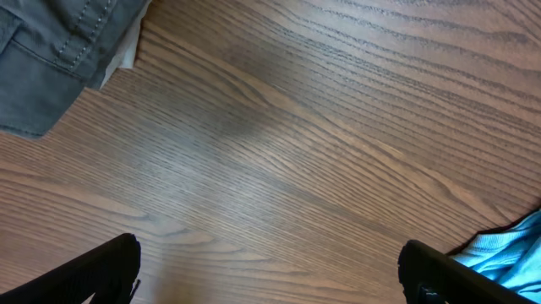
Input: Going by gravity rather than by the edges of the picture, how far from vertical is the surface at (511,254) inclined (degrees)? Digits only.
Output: 90
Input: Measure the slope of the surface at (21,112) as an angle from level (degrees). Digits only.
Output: 34
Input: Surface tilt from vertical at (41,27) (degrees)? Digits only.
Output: 73
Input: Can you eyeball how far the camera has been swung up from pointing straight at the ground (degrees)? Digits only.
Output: 26
